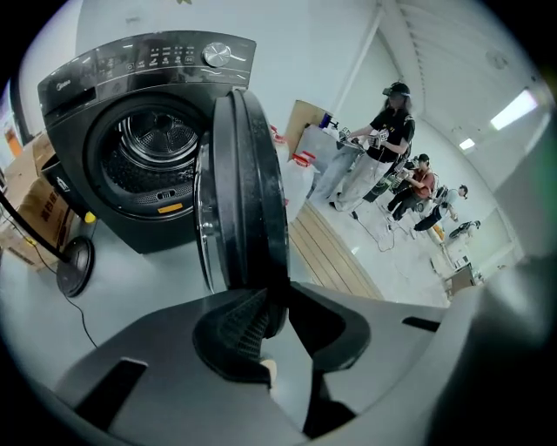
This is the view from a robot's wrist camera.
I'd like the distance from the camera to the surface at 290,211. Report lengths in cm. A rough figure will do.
96 centimeters.
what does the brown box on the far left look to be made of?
It looks like cardboard.
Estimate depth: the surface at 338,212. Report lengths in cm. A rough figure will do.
172 centimeters.
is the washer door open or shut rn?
The washer door is swung open.
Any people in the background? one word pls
Yes
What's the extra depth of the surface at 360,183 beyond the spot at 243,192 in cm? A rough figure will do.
132 centimeters.
